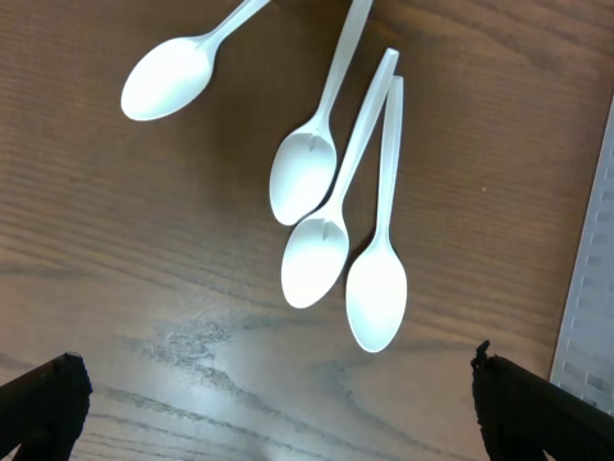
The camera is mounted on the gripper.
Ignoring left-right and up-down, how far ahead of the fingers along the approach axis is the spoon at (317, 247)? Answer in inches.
6.1in.
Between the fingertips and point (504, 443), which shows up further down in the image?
Point (504, 443).
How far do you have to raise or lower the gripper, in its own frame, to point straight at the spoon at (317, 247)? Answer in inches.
1.9in down.
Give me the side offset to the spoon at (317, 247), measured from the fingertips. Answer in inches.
1.0in right.
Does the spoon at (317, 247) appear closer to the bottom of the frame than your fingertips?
No.
